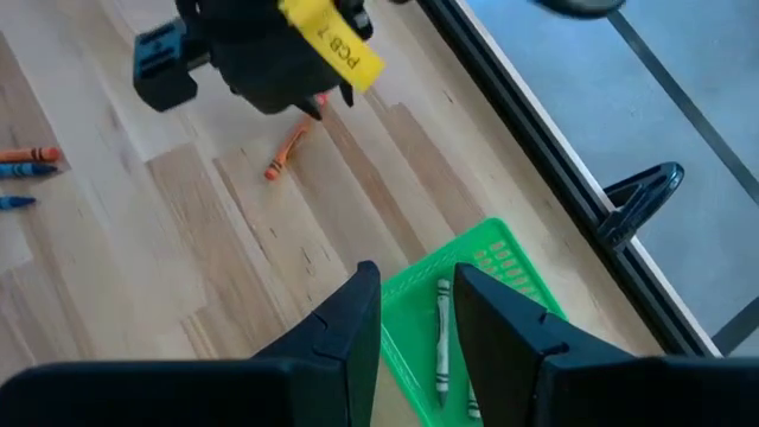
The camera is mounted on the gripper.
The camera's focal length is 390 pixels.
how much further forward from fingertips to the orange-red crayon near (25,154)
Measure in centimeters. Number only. 17.2
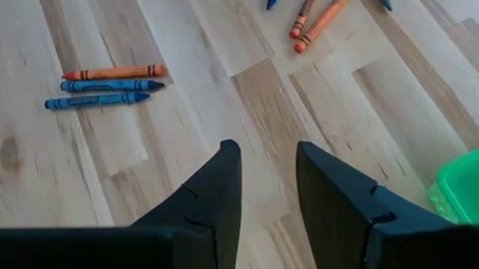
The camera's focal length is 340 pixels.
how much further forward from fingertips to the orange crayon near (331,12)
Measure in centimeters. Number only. 20.6
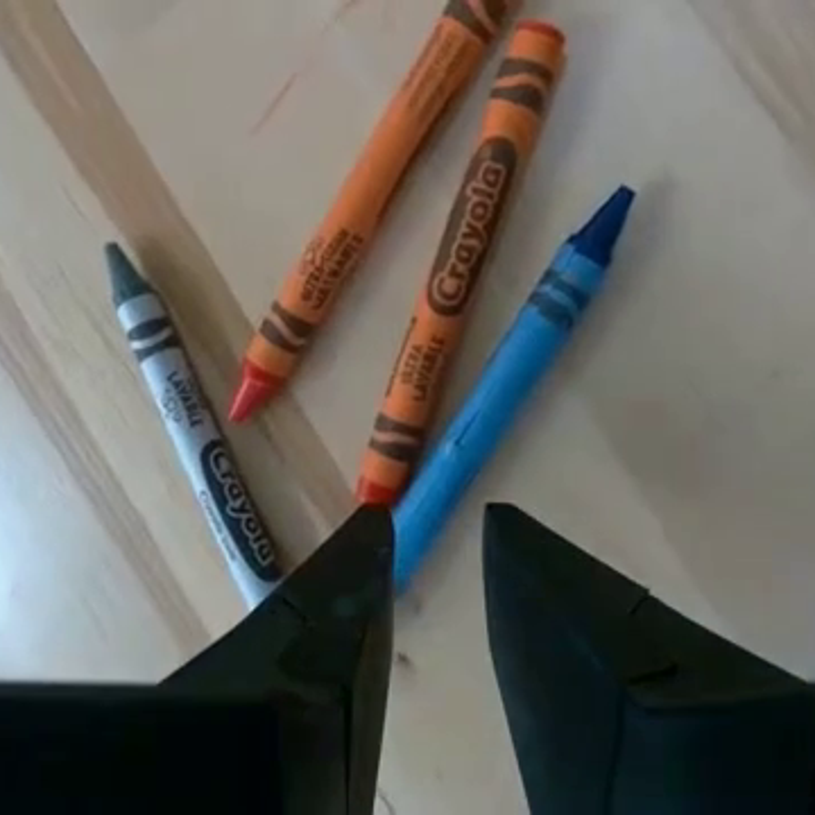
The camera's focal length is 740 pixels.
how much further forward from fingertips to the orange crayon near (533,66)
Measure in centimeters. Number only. 2.9
